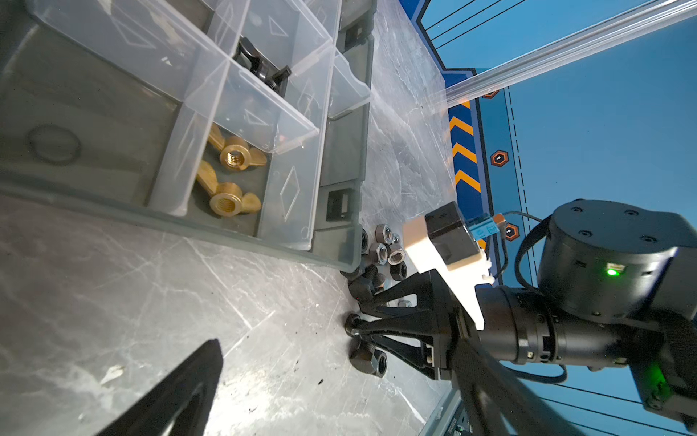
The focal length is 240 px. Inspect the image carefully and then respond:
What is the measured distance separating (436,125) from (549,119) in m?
0.320

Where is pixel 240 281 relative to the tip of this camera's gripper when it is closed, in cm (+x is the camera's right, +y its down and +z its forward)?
(-6.7, -0.7, 7.3)

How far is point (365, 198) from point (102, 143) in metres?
0.241

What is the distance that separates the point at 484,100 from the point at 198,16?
79.8cm

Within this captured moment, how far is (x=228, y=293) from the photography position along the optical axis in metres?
0.160

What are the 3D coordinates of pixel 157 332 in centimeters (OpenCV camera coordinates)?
(-9.6, 5.8, 12.8)

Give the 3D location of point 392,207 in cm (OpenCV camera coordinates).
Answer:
(7.7, -0.8, 36.1)

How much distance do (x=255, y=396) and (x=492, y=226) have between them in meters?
0.198

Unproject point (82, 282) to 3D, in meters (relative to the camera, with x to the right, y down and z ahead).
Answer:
(-0.116, 0.029, 0.109)

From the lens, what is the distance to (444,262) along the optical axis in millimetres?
180

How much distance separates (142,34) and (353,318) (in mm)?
248

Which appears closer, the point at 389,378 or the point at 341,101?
the point at 341,101

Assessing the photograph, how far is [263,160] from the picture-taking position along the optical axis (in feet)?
0.592

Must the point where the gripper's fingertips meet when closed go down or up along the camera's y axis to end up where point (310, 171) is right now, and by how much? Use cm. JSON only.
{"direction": "up", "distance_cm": 7.5}

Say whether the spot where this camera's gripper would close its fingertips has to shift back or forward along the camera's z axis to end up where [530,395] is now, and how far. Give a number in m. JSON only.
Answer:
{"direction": "back", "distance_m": 0.026}

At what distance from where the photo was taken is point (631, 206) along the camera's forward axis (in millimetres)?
173

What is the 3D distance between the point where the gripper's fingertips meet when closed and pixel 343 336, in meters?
0.162

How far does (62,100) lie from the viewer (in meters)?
0.110

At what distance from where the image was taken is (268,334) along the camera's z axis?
0.589 ft

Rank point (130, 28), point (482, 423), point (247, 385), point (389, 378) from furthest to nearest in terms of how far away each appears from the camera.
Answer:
point (389, 378) > point (247, 385) > point (130, 28) > point (482, 423)

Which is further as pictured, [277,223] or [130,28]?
[277,223]

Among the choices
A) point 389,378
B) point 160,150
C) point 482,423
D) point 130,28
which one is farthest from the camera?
point 389,378

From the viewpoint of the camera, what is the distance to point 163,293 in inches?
5.21

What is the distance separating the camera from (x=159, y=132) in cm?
13.8

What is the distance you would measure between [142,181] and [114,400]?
0.324 ft

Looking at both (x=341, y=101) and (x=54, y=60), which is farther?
(x=341, y=101)

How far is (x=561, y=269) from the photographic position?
0.569ft
